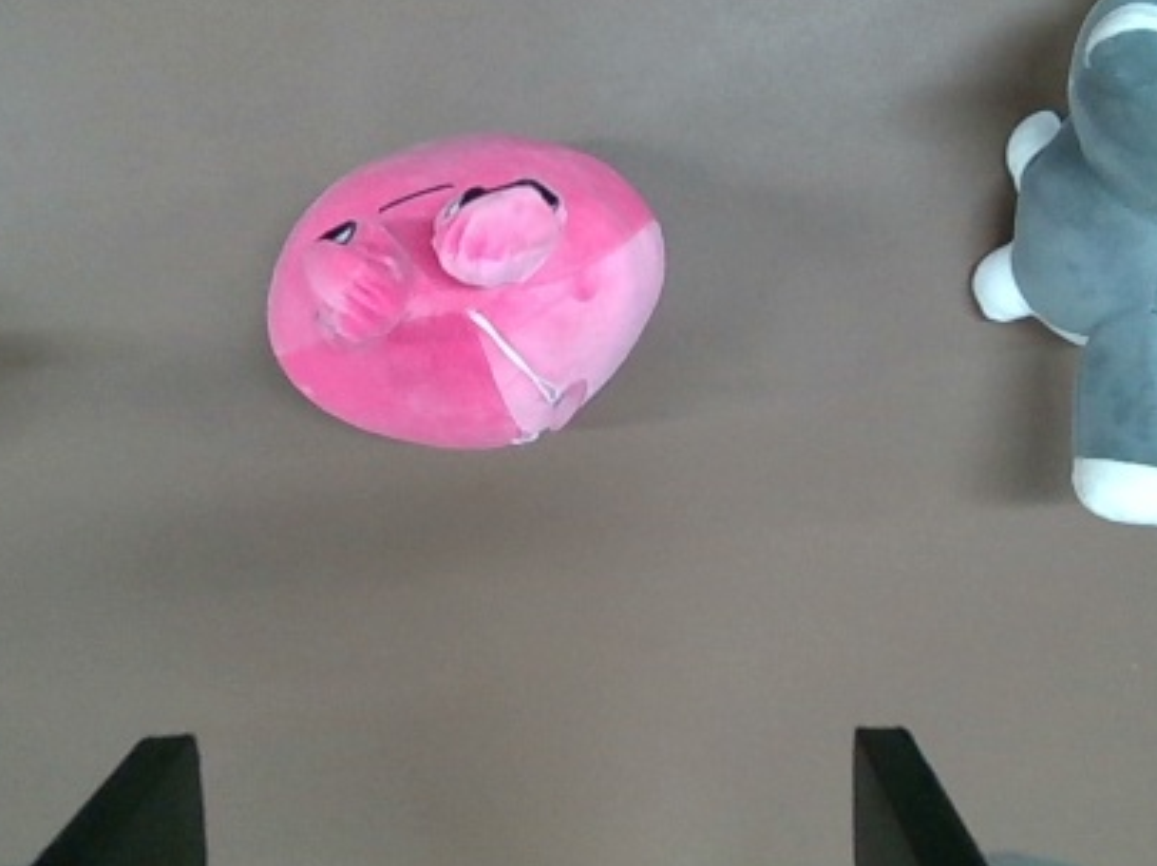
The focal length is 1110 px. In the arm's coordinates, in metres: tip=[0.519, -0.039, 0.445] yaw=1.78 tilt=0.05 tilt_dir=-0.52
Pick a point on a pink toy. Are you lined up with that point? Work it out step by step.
Pink toy: at (465, 286)
Going straight down, the gripper lands at: (597, 363)
Offset right in the picture: about -0.053 m
Offset up in the picture: about 0.041 m
Picture right, in the arm's axes = (cos(yaw), sin(yaw)) = (cos(1.78), sin(1.78)) = (-0.208, 0.978)
Picture up, in the arm's axes = (-sin(yaw), cos(yaw)) = (-0.978, -0.208)
Move = offset right * picture right + offset up * picture up = -0.053 * (-0.208, 0.978) + 0.041 * (-0.978, -0.208) = (-0.029, -0.060) m
Goal = tip + move = (0.519, -0.039) + (-0.029, -0.060) = (0.490, -0.099) m
Distance to move = sqrt((-0.029)^2 + (-0.060)^2) = 0.067 m
Lined up (within 0.02 m)? 0.067 >= 0.02, so no
